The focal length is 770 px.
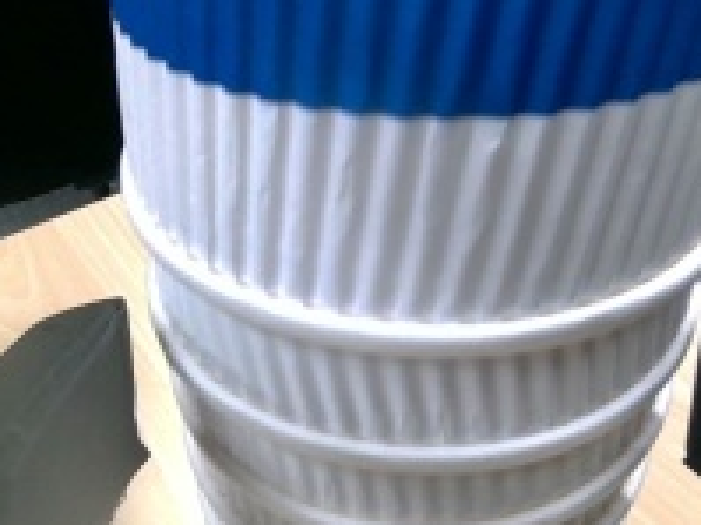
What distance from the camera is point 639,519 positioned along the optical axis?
355 mm

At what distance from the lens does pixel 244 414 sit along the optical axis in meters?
0.073

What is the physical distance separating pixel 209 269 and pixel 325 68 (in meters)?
0.022

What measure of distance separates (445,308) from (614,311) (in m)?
0.015

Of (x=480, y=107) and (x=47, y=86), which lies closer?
(x=480, y=107)

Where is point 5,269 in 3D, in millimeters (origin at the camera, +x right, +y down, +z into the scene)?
(-232, 5, 511)

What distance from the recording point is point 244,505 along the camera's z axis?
0.274 feet

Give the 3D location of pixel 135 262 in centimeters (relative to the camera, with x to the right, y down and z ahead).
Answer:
(-14.4, 0.0, 51.2)

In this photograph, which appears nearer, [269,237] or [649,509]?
[269,237]

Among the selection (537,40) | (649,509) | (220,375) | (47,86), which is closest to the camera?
(537,40)

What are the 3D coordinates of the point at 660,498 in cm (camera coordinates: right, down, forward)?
(14.9, 11.4, 36.4)

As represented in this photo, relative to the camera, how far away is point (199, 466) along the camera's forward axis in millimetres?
89

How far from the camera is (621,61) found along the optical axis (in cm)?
5.2

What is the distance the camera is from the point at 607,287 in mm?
63

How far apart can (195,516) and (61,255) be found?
0.236m

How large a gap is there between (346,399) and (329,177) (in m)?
0.021

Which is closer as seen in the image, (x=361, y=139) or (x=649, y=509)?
(x=361, y=139)

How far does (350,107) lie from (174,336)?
36 mm

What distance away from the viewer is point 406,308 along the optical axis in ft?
0.198

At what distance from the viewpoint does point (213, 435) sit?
80 millimetres

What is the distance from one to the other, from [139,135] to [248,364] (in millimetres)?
23

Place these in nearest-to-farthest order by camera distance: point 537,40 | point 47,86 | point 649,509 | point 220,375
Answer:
point 537,40 → point 220,375 → point 649,509 → point 47,86

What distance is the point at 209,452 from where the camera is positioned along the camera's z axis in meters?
0.083
